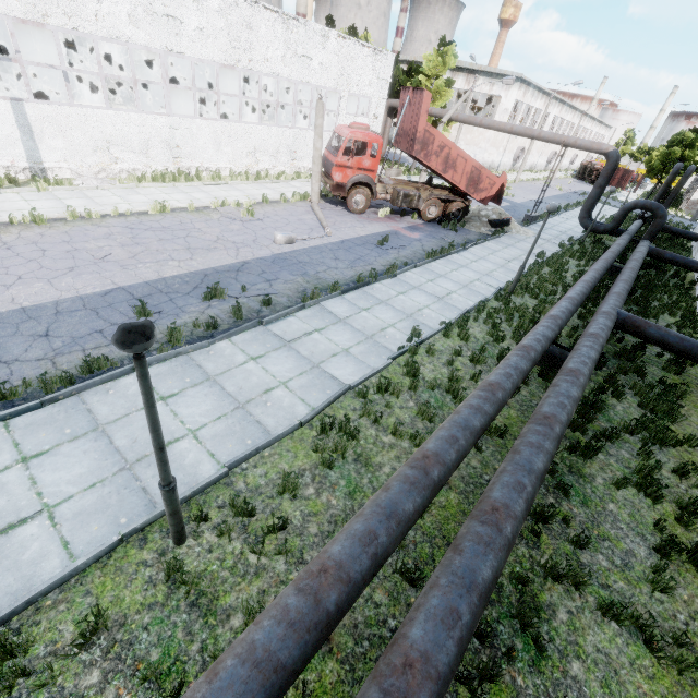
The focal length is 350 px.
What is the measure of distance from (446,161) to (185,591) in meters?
20.0

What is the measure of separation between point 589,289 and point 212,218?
571 inches

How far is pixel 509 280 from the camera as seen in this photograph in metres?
13.5

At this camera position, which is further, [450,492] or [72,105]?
[72,105]

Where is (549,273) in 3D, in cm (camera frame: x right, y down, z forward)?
(918, -347, 1600)

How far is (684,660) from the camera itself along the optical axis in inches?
172

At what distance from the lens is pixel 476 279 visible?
14.1 meters

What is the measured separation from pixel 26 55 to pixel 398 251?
2278cm

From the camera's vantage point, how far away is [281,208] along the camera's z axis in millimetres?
17219

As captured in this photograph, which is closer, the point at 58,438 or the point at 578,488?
the point at 58,438

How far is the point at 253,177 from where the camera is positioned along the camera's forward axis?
70.3 feet

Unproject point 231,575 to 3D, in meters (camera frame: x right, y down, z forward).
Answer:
(-1.48, 2.85, 4.40)

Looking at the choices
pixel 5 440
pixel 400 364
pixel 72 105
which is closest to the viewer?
pixel 5 440

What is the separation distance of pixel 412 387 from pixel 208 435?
170 inches

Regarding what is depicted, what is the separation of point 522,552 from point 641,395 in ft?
22.0

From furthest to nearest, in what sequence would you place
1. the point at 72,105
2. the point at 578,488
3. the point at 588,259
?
the point at 588,259
the point at 72,105
the point at 578,488

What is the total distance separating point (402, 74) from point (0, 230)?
3291cm

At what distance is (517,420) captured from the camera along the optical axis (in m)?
7.70

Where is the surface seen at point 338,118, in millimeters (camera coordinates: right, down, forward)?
(-731, -16276, 24625)

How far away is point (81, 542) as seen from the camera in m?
4.40

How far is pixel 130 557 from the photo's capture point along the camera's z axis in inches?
172

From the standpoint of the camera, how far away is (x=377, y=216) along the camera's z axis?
63.0 ft

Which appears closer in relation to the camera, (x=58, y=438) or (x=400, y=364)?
(x=58, y=438)
